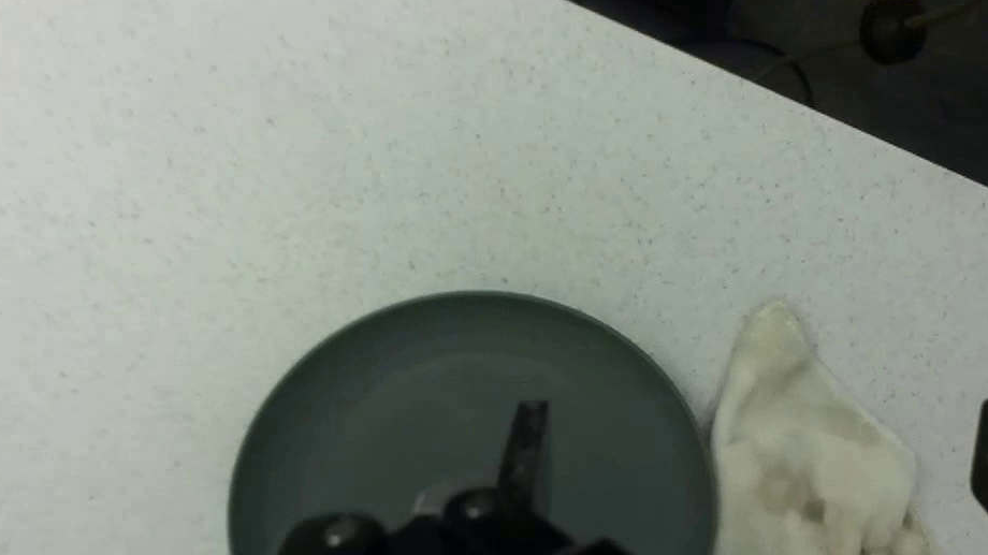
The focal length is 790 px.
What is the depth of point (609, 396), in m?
0.433
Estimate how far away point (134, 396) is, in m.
0.417
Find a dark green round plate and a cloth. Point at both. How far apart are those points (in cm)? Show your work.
Dark green round plate: pixel (386, 415), depth ≈ 42.8 cm
Cloth: pixel (821, 528), depth ≈ 43.3 cm
Difference in the image plane ≈ 24.6 cm
Depth difference = 43.3 − 42.8 = 0.5 cm
Distance = √(difference in the image plane² + depth difference²) = √(24.6² + 0.5²) = 24.6 cm
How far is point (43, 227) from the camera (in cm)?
39.7
